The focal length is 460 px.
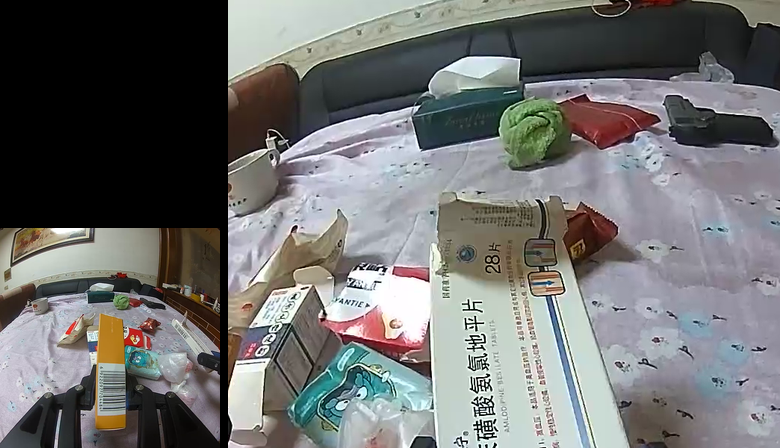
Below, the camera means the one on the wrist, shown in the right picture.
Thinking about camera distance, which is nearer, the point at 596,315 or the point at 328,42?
the point at 596,315

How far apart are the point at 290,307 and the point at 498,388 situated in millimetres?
187

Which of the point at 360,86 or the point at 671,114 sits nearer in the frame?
the point at 671,114

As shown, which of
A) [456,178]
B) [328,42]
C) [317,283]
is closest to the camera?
[317,283]

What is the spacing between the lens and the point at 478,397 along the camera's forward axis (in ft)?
0.381

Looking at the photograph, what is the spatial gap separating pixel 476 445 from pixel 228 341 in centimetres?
13.8

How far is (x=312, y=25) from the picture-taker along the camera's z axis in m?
1.912

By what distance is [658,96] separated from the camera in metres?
0.608

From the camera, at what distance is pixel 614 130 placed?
1.611 ft

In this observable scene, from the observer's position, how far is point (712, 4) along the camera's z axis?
1.385m

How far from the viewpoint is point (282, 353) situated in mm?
223

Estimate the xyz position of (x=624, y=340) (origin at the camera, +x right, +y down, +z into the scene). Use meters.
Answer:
(0.063, 0.059, 0.227)

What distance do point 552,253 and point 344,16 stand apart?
2.100m

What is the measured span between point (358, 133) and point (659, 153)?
447mm

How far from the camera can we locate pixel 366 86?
1729mm

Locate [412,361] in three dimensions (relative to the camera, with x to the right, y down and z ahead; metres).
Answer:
(-0.049, 0.071, 0.230)

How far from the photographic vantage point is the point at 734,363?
0.197 meters

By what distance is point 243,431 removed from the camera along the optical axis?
193 millimetres

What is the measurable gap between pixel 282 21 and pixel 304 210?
1.962 metres

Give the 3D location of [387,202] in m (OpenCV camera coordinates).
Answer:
(-0.118, -0.025, 0.456)

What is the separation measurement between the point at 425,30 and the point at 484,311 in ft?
6.278

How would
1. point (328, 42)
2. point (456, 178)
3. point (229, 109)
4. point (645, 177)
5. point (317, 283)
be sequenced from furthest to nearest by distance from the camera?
point (328, 42)
point (229, 109)
point (456, 178)
point (645, 177)
point (317, 283)
